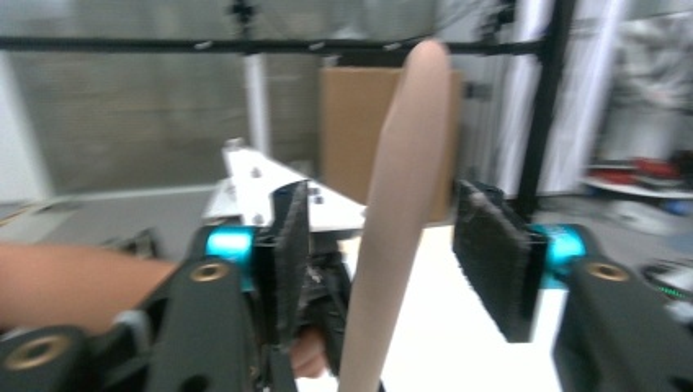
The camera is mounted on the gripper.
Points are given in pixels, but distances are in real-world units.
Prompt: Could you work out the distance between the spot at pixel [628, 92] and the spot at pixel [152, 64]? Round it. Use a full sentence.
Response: As the crow flies, the spot at pixel [628, 92] to the spot at pixel [152, 64] is 3.2 m.

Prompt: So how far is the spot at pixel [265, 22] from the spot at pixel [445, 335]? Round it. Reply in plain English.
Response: Straight-line distance, the spot at pixel [265, 22] to the spot at pixel [445, 335]: 2.6 m.

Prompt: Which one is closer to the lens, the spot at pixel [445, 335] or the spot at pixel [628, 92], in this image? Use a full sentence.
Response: Between the spot at pixel [445, 335] and the spot at pixel [628, 92], the one that comes first in depth is the spot at pixel [445, 335].

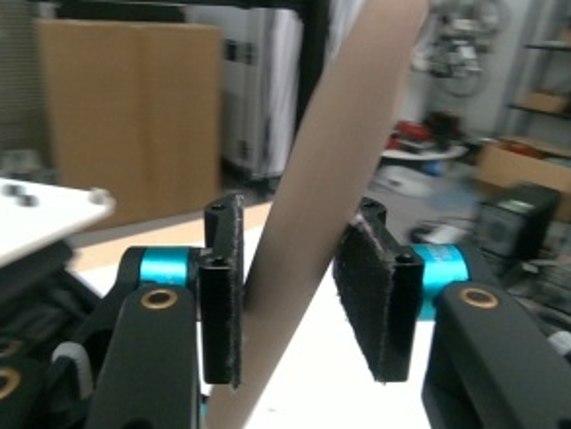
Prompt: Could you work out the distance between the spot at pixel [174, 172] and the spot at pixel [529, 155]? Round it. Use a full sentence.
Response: As the crow flies, the spot at pixel [174, 172] to the spot at pixel [529, 155] is 2.0 m.

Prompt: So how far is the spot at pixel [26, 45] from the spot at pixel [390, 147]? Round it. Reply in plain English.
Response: Straight-line distance, the spot at pixel [26, 45] to the spot at pixel [390, 147]: 2.3 m.

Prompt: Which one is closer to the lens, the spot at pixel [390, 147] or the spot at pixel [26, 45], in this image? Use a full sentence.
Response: Between the spot at pixel [390, 147] and the spot at pixel [26, 45], the one that comes first in depth is the spot at pixel [26, 45].

